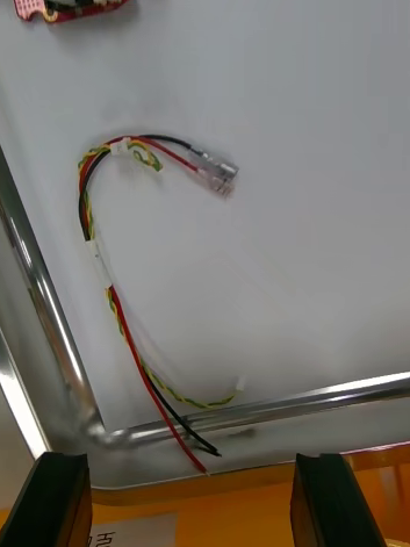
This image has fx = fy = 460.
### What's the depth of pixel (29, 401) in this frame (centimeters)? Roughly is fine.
21

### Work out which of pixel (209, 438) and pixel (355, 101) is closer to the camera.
pixel (355, 101)

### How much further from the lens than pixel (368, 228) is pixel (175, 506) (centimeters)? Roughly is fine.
4

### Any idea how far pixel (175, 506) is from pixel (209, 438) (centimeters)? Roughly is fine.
4

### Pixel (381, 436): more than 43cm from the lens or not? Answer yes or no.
No

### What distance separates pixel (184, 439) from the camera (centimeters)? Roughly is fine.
23

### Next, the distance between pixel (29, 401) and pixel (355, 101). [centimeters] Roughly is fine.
19

